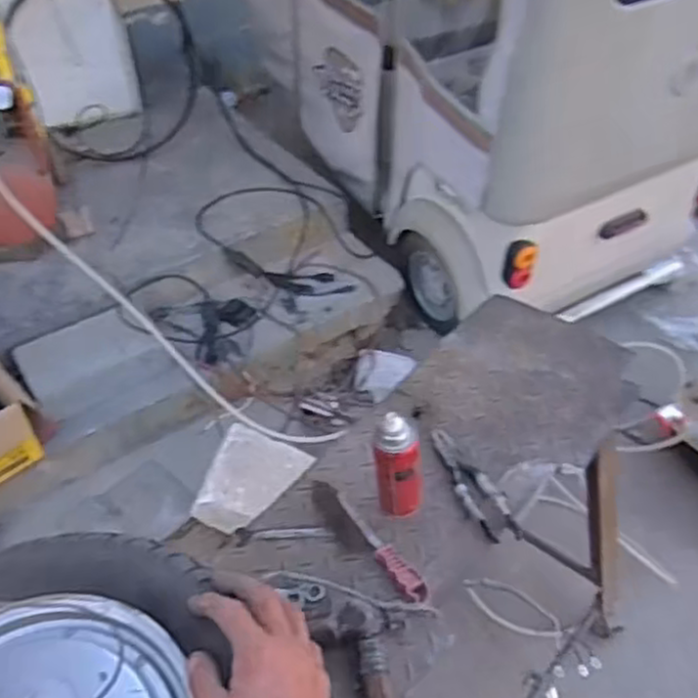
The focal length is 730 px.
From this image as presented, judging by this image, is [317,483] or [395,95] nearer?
[317,483]

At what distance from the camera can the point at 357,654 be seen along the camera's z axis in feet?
2.848

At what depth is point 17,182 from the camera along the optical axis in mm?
1781

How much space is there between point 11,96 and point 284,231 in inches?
31.98

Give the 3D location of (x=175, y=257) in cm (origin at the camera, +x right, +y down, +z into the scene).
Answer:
(-48.5, -25.5, 203.6)

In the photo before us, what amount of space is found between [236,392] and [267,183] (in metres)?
0.778

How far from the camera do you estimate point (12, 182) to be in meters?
1.759

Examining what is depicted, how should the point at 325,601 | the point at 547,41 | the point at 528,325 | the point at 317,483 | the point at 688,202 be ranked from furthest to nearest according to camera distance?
the point at 688,202
the point at 547,41
the point at 528,325
the point at 317,483
the point at 325,601

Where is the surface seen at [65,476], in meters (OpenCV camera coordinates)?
(-0.704, 0.317, 1.814)

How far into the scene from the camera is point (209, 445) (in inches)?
73.68

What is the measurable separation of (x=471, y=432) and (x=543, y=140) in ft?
2.841

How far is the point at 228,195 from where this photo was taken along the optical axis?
2357mm

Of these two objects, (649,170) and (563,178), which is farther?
(649,170)

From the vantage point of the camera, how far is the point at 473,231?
1983 mm

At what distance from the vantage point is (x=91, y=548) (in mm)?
617

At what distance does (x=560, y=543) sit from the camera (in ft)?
5.698

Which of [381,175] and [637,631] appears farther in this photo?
[381,175]

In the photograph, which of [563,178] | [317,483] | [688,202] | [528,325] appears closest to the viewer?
[317,483]

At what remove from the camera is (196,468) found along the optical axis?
1.849m

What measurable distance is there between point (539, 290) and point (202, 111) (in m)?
1.367

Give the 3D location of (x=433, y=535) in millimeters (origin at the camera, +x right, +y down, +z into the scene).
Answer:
(118, 259, 1016)

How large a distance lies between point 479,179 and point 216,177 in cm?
98.1

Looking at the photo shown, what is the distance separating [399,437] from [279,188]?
62.32 inches
